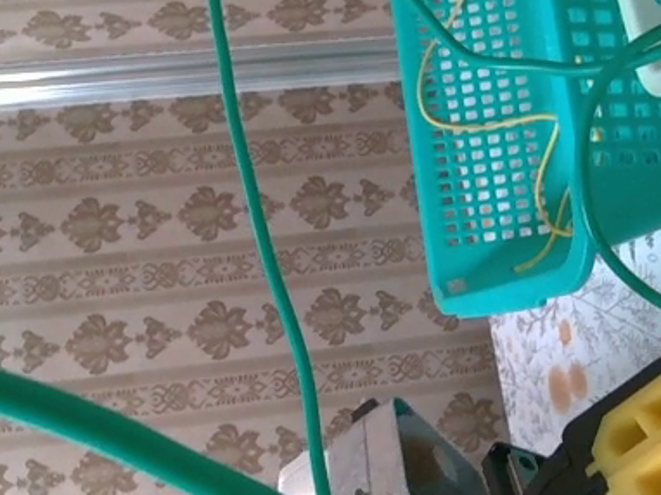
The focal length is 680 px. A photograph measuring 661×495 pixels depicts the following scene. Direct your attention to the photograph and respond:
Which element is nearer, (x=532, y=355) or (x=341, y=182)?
(x=532, y=355)

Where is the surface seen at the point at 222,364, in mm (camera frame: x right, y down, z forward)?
(-123, 133, 768)

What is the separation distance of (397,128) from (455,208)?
37.1cm

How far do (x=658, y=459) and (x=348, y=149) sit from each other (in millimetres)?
714

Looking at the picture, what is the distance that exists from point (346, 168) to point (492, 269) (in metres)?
0.383

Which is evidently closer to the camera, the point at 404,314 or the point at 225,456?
the point at 225,456

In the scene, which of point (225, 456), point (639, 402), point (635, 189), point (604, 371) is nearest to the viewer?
point (639, 402)

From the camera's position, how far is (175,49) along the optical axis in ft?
2.732

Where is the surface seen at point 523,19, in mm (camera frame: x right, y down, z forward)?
(149, -176, 525)

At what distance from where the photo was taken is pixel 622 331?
44.4cm

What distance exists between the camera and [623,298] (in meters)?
0.438

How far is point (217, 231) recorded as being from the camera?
0.812 metres

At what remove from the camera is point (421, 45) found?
0.535 meters

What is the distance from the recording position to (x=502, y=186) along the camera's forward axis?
51.3cm

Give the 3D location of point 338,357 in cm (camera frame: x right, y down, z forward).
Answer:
(0.9, 12.7, 78.0)

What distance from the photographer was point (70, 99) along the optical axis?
83.3 centimetres

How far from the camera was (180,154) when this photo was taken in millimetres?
835

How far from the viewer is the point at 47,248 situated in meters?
0.791

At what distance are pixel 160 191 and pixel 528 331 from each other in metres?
0.462

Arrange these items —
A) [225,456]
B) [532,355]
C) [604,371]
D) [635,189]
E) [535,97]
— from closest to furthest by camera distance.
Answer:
[635,189] → [604,371] → [535,97] → [532,355] → [225,456]

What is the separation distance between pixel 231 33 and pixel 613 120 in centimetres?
61.5

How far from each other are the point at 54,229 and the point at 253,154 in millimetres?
250

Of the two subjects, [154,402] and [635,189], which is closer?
[635,189]
